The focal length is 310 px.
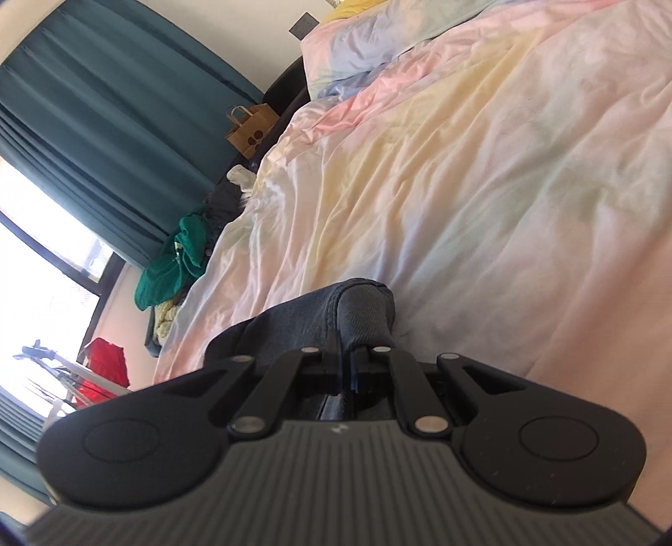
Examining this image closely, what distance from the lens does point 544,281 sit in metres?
0.158

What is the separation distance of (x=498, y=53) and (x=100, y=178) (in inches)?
69.45

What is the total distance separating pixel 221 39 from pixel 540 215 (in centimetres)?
199.9

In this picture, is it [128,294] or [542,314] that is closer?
[542,314]

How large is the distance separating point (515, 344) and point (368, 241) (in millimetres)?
200

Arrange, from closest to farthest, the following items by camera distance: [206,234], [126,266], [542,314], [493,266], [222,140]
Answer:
[542,314] → [493,266] → [206,234] → [126,266] → [222,140]

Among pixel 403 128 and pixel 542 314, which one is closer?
pixel 542 314

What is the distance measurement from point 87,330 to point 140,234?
687 millimetres

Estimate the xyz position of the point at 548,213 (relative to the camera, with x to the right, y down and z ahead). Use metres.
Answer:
(0.138, -0.031, 0.175)

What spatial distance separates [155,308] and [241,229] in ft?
3.512

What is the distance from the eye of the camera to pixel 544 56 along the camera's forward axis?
0.224 m

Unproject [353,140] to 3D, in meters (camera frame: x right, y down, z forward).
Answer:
(0.020, -0.204, 0.503)

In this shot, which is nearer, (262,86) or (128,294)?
(128,294)

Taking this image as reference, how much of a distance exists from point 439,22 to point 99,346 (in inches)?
65.69

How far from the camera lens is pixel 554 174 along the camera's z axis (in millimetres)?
186

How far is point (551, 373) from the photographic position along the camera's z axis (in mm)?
128

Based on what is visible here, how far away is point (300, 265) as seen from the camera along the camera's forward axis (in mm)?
413

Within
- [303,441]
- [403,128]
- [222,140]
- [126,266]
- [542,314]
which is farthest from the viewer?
[222,140]

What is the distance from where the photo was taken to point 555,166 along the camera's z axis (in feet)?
0.620

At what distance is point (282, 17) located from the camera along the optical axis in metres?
1.167

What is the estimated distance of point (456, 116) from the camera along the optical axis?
0.314 meters

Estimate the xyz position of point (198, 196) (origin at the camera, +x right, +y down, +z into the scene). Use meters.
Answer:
(-0.799, -0.359, 1.590)

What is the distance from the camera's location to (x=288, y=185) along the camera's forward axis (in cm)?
58.6
